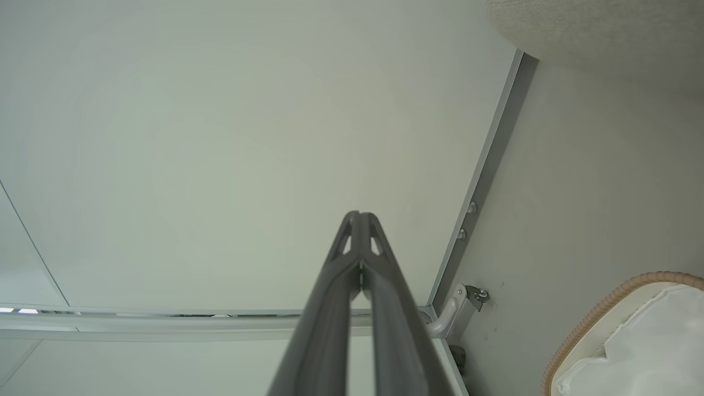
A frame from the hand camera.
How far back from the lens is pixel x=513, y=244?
675 millimetres.
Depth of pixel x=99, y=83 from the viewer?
527 millimetres.
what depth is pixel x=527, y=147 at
648 millimetres.
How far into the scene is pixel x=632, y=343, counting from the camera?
324 millimetres.
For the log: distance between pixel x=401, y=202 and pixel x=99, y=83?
737 millimetres.
